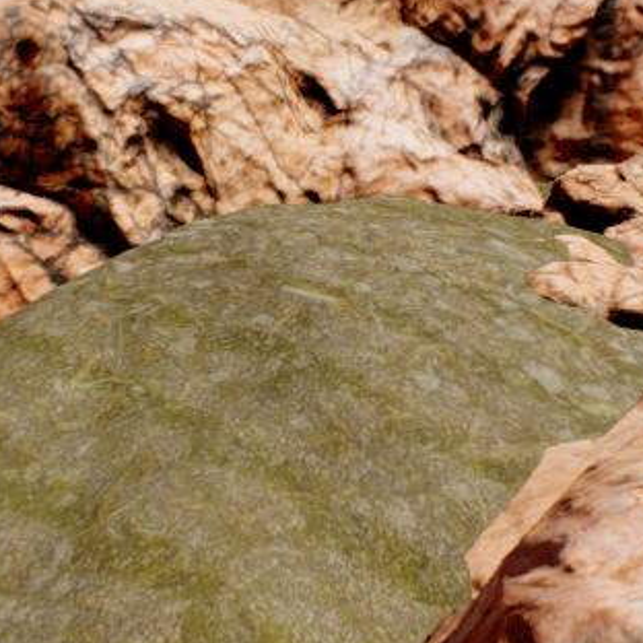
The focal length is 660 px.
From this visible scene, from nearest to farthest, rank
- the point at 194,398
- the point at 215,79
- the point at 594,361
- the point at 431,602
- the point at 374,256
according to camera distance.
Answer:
the point at 431,602
the point at 194,398
the point at 594,361
the point at 374,256
the point at 215,79

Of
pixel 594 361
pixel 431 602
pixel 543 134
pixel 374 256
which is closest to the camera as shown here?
pixel 431 602

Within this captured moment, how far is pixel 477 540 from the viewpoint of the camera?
1278cm

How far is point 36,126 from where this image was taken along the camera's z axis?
25.0m

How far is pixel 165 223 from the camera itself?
2620 cm

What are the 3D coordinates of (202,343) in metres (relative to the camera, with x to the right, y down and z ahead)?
(-3.34, 0.50, 18.66)

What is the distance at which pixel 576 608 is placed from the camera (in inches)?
166

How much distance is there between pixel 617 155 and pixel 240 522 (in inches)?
1346

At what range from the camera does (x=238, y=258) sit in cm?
2236

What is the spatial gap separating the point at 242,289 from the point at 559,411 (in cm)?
985

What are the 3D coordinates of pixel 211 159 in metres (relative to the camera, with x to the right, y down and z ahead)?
(-4.77, -7.08, 27.67)

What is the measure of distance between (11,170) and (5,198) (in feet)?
5.20

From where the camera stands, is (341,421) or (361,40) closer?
(341,421)

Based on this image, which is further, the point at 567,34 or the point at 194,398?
the point at 567,34

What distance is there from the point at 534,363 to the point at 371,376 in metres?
4.32

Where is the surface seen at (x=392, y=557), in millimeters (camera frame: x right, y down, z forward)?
(1259, 4123, 12509)

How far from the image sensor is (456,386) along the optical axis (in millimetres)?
16264

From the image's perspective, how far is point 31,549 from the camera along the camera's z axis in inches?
510

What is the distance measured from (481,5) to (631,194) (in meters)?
15.3

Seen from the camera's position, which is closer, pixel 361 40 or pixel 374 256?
pixel 374 256

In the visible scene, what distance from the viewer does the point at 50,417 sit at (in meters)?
16.5

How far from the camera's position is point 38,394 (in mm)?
17277

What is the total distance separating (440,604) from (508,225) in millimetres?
18138
